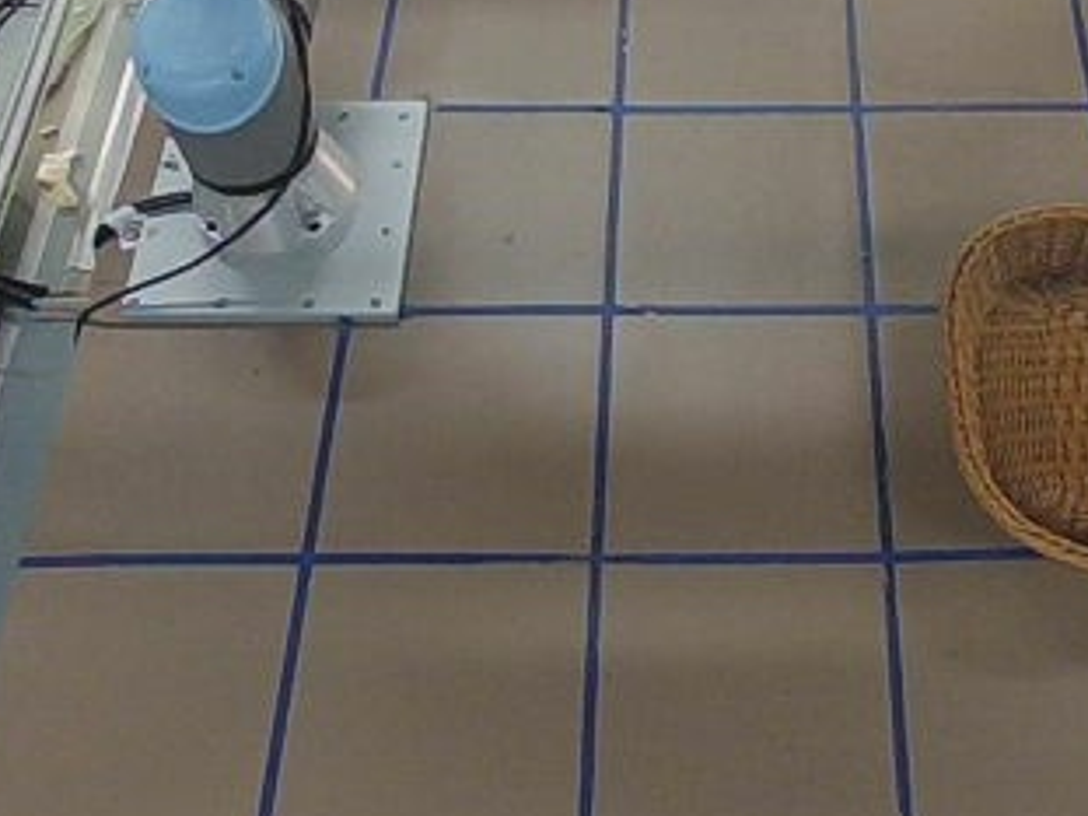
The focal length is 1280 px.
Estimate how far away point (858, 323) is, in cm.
117.4
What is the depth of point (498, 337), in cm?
117.3
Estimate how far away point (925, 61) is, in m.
1.338
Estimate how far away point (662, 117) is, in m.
1.297
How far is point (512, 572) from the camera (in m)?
1.058
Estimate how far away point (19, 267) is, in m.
2.155
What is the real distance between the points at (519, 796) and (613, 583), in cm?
18.1
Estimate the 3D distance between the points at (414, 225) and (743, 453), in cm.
39.3
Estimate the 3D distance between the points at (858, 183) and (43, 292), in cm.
158.8
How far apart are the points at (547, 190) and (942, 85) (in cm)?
41.6
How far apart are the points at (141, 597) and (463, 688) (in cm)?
28.2
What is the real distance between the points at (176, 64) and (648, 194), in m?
0.434
